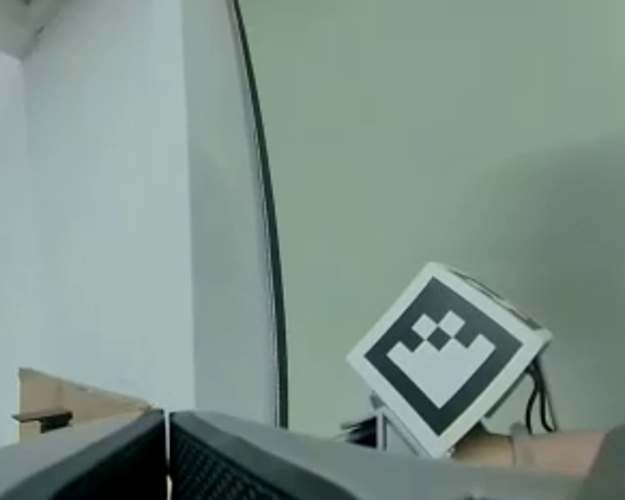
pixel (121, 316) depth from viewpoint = 51.0 centimeters
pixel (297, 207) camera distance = 67.5 centimeters
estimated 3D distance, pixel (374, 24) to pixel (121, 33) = 71.4 centimeters
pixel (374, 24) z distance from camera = 68.9 centimeters
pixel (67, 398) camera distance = 50.2 centimeters
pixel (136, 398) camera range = 44.5 centimeters
